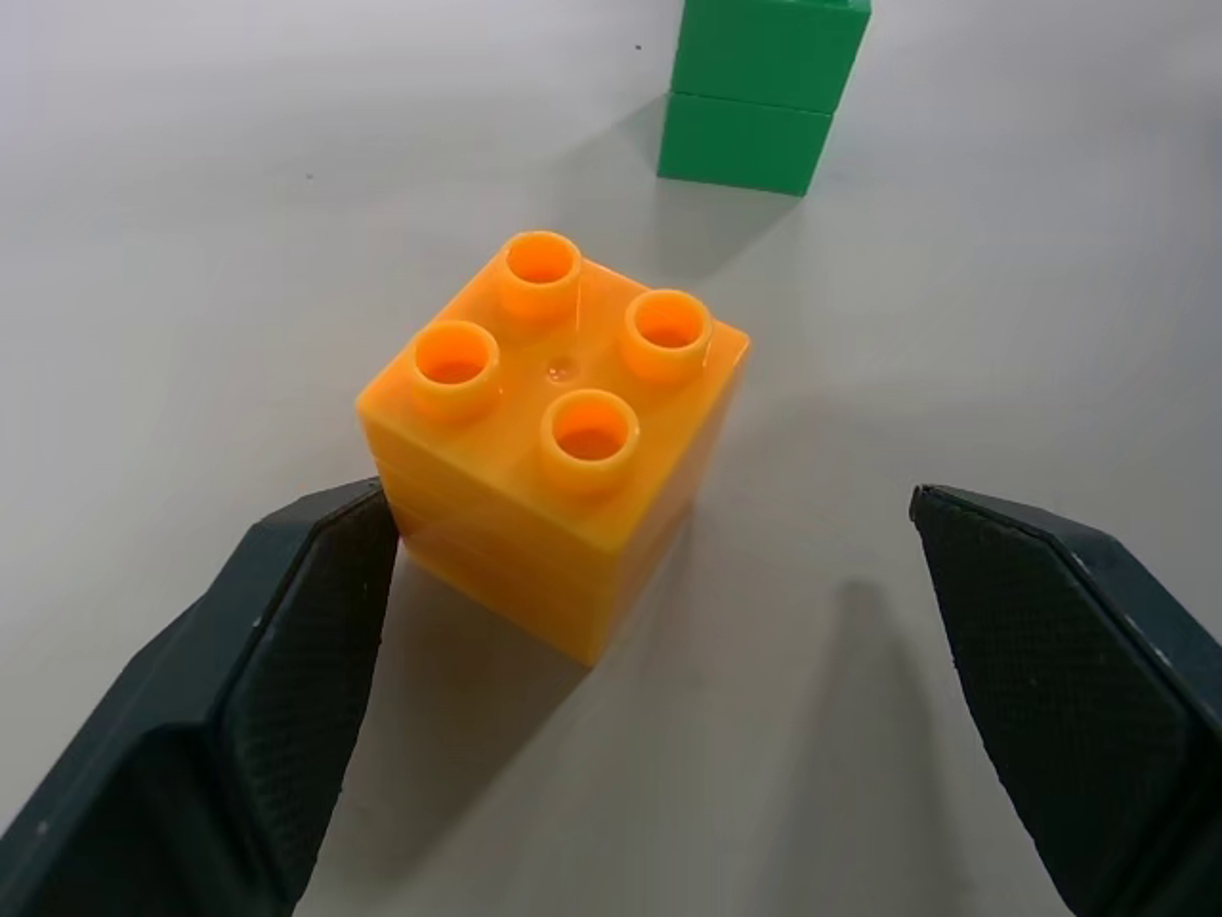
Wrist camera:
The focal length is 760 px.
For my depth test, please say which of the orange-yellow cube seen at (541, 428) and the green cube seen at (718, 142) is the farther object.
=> Given the orange-yellow cube seen at (541, 428) and the green cube seen at (718, 142), the farther one from the lens is the green cube.
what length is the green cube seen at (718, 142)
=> From one end to the other, the green cube seen at (718, 142) is roughly 30 mm.
